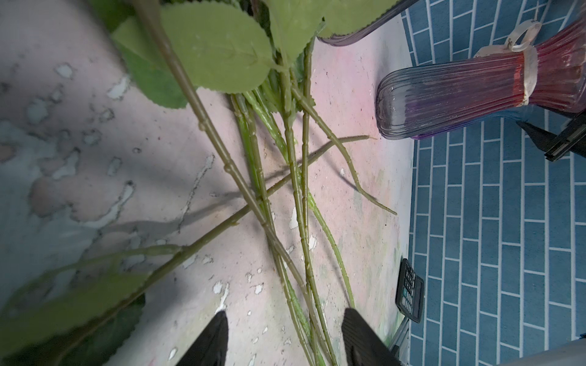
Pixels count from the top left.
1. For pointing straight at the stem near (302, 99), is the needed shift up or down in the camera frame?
Up, as the camera sees it.
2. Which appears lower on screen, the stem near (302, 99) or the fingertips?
The fingertips are lower in the picture.
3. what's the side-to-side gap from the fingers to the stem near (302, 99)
0.5 in to the right or so.
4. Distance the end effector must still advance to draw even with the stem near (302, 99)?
Around 2.8 in forward.
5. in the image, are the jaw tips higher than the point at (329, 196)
No.
